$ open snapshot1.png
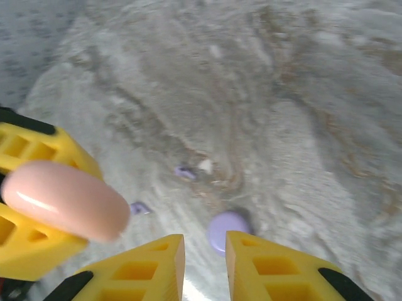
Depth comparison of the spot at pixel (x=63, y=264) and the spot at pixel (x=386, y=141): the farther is the spot at pixel (x=63, y=264).
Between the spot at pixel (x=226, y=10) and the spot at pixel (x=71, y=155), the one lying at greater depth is the spot at pixel (x=226, y=10).
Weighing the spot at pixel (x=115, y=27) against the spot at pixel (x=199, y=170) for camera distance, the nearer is the spot at pixel (x=199, y=170).
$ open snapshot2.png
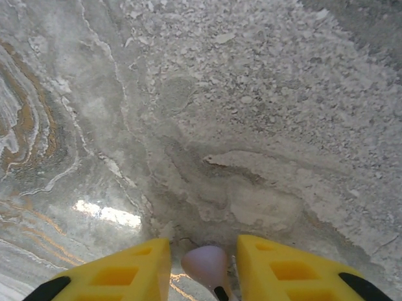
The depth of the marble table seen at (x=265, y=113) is 3.3 in.
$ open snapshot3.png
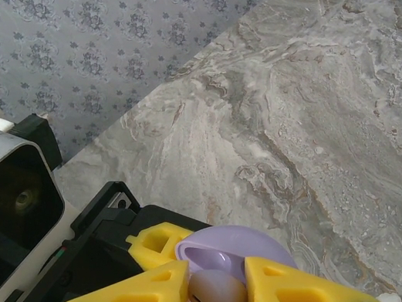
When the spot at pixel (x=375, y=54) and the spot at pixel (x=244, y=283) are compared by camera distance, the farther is the spot at pixel (x=375, y=54).
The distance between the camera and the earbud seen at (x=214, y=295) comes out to 3.4 in.
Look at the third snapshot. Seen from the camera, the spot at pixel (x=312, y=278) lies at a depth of 2.9 in.
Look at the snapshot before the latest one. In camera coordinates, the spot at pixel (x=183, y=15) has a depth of 3.1 in.
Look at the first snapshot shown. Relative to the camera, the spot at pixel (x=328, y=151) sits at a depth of 10.3 in.
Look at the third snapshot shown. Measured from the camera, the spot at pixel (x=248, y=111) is 18.2 in away.
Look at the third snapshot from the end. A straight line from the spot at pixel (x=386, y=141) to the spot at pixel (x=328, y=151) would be 2.1 in long.
